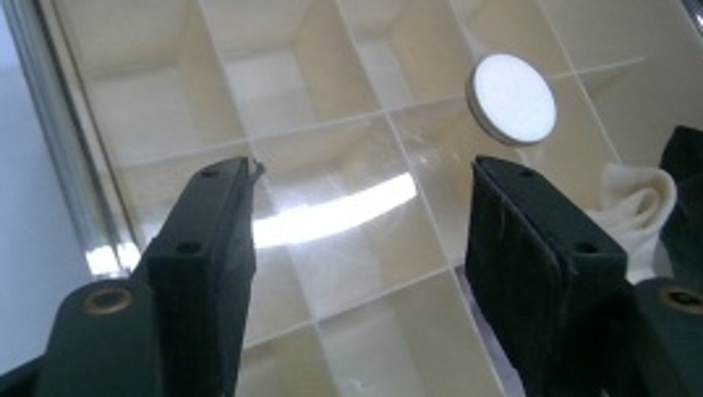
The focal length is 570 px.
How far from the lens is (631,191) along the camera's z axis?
24.1 cm

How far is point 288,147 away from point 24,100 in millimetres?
104

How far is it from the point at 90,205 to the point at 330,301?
125mm

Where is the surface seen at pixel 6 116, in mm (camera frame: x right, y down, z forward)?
(-131, -31, 203)

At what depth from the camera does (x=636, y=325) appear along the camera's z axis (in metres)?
0.070

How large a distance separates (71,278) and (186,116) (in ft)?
0.259

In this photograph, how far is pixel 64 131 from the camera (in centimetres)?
13.0

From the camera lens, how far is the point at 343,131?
0.732 ft

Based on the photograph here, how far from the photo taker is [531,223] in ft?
0.272

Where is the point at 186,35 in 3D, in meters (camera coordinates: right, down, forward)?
(-0.066, -0.065, 0.218)

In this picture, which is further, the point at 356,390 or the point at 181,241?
the point at 356,390

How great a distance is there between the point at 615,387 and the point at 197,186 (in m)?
0.065

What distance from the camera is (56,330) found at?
61 mm

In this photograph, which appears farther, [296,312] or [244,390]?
[244,390]

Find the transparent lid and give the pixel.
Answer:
(382, 116)

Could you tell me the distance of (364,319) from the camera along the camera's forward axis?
0.786 feet

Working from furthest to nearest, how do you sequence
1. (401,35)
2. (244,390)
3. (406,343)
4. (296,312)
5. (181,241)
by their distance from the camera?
1. (401,35)
2. (406,343)
3. (244,390)
4. (296,312)
5. (181,241)

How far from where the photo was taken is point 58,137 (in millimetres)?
130
